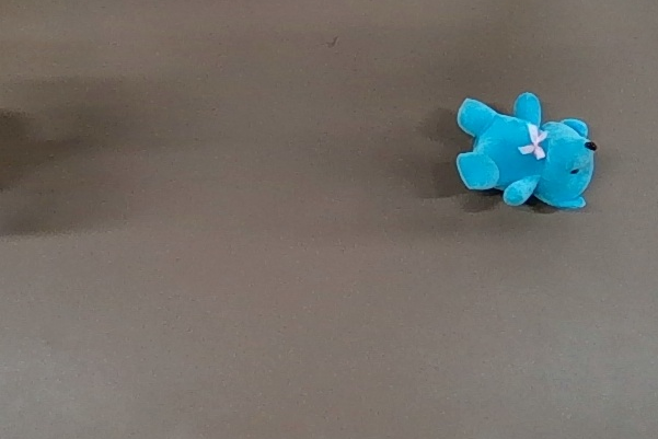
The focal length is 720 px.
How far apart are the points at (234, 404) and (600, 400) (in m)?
0.51
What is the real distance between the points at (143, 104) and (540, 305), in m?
0.67
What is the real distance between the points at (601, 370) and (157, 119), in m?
0.74
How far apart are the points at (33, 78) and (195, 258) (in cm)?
40.6
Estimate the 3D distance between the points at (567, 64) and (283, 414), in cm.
71.4
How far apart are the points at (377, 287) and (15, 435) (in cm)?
54.6
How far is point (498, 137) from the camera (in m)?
1.05
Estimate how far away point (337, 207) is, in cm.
109.8
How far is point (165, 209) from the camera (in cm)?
110.1
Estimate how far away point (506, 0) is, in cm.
121.5
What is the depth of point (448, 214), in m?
1.09
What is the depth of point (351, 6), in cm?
122.4
